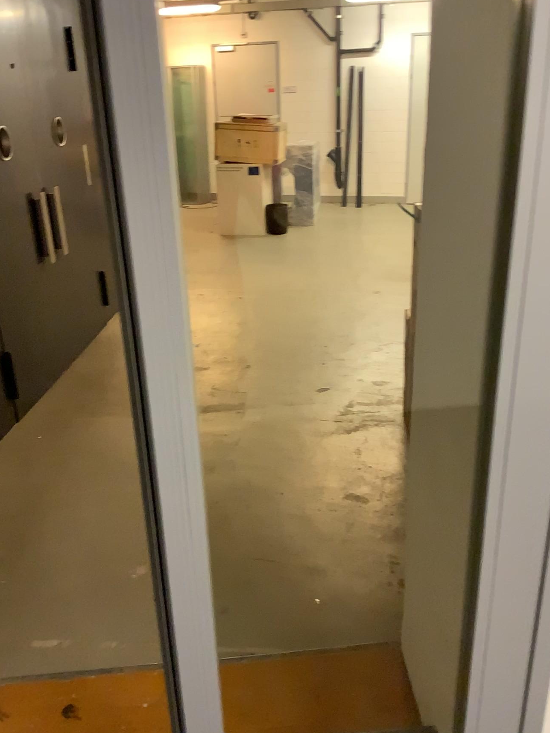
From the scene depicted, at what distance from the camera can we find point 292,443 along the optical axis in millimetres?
3720

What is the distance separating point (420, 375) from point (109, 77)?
1.05 meters

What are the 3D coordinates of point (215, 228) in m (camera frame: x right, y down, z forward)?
(-0.16, -0.37, 1.81)

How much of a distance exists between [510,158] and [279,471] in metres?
2.76

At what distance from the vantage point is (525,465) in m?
0.92

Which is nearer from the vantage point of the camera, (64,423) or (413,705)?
(413,705)

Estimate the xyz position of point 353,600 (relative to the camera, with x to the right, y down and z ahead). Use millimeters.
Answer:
(297, 886, 2601)

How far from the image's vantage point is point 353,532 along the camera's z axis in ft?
9.76

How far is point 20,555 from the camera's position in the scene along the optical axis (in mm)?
2908

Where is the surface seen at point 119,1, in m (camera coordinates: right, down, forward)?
(-0.16, -0.37, 0.69)

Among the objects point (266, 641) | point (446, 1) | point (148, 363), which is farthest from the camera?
point (266, 641)

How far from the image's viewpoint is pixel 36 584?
108 inches

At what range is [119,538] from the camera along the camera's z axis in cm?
300

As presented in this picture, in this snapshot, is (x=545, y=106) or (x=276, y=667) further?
(x=276, y=667)

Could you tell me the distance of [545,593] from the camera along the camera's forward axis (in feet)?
3.33

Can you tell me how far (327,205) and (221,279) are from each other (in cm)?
124

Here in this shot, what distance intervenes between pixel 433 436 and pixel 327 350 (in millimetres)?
1742

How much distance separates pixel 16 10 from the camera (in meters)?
3.80

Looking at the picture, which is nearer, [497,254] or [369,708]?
[497,254]

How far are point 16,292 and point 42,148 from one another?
3.40ft

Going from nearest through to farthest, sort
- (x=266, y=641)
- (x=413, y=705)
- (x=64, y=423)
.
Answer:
(x=413, y=705) → (x=266, y=641) → (x=64, y=423)

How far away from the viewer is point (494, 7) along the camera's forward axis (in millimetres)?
1137

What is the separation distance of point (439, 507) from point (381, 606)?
3.95 feet
